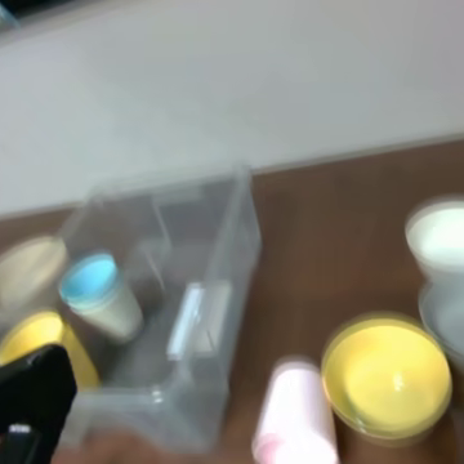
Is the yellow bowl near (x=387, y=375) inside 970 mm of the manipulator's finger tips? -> Yep.
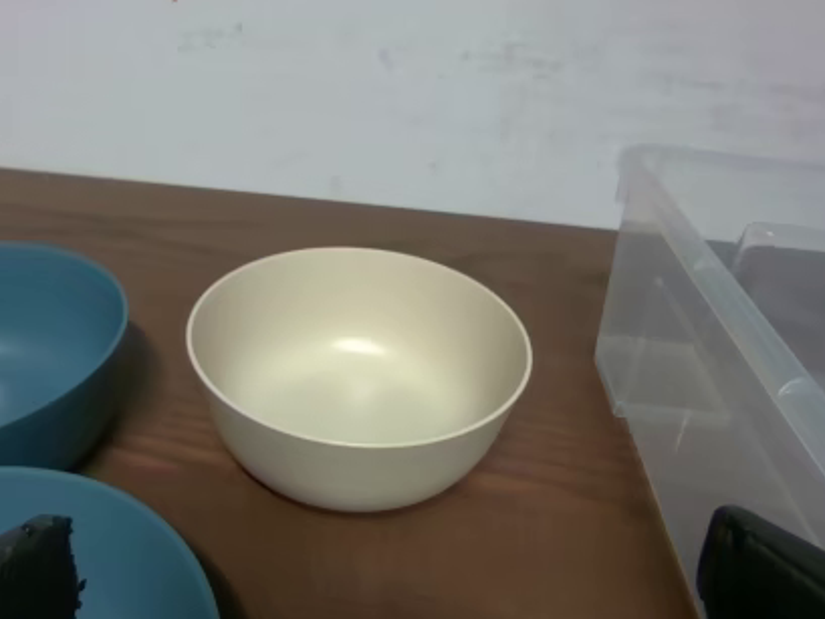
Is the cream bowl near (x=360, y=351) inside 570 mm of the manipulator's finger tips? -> Yep.
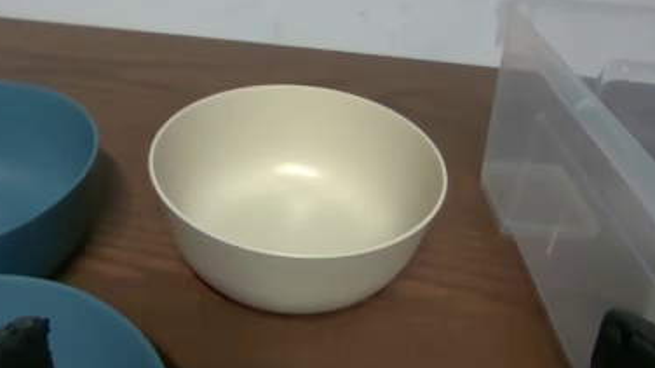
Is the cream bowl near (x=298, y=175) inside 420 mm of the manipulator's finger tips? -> Yep.
